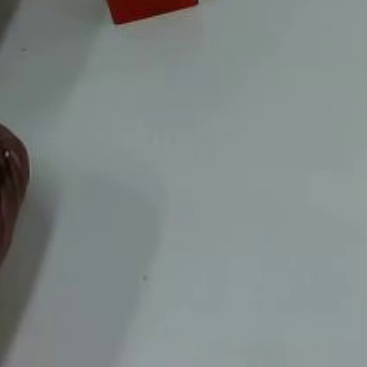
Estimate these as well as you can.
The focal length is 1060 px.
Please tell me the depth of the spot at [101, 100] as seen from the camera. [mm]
550 mm.
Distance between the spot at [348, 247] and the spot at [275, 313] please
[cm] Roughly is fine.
5 cm.
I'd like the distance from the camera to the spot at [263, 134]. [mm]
521 mm.
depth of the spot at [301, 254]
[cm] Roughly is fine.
47 cm.
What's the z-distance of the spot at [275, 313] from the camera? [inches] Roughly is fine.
18 in.
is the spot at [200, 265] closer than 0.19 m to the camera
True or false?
False.
